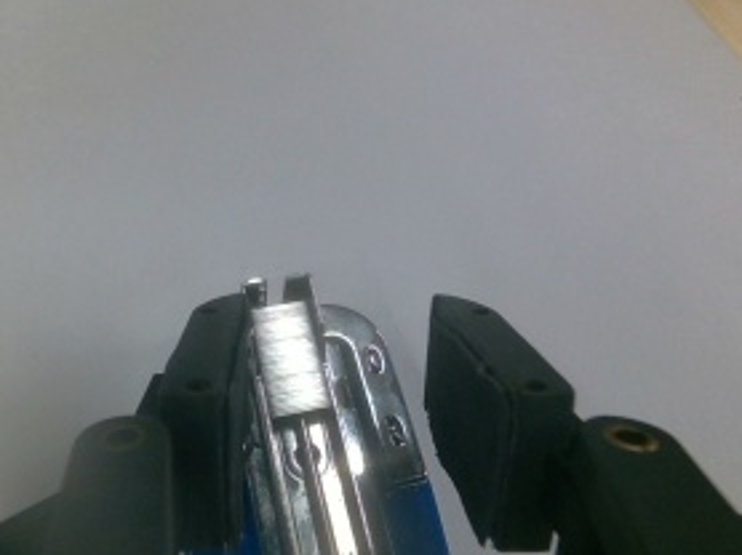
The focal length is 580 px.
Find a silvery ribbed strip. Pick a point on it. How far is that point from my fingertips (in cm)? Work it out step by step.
Where the fingertips would meet: at (333, 339), depth ≈ 11.2 cm
Silvery ribbed strip: at (294, 382), depth ≈ 10.8 cm
Forward = object depth - fingertip depth = 10.8 - 11.2 = -0.4 cm
Right of the fingertips ≈ -0.7 cm
Down from the fingertips ≈ 0.8 cm
Total distance = √(forward² + right² + down²) = √((-0.4)² + (-0.7)² + 0.8²) = 1.1 cm
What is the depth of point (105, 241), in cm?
17.0
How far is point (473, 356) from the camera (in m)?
0.079
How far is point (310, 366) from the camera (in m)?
0.103
